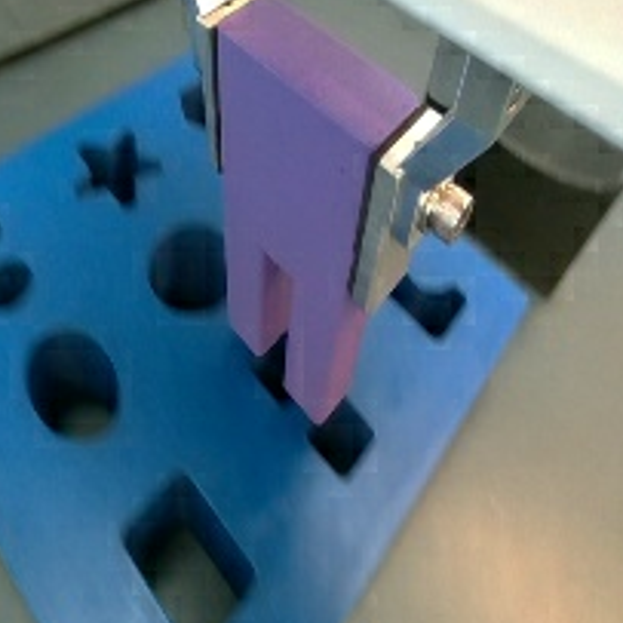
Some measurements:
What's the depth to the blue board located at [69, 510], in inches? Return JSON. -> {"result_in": 6.5}
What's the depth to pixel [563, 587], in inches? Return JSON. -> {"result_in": 9.5}
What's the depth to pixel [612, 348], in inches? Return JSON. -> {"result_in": 12.6}
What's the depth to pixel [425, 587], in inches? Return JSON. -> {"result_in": 8.9}
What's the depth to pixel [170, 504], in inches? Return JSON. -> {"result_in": 7.5}
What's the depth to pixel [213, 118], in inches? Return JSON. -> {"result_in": 5.8}
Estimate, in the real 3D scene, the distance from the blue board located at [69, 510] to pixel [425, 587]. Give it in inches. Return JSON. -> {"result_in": 6.2}
